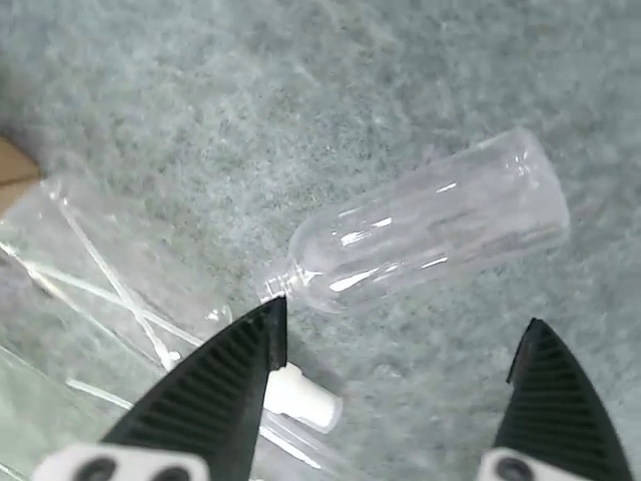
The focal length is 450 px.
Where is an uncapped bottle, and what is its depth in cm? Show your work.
Position in the image: (431, 235)
Edges: (265, 285), (557, 179)
Apparent span = sqrt((557 - 265)**2 + (285 - 179)**2) = 311 px
True span ~ 12.9 cm
Depth = focal length * true span / apparent span = 450 * 12.9 / 311 = 18.7 cm
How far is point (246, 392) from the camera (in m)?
0.098
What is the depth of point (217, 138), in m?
0.188
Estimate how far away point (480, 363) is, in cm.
20.3
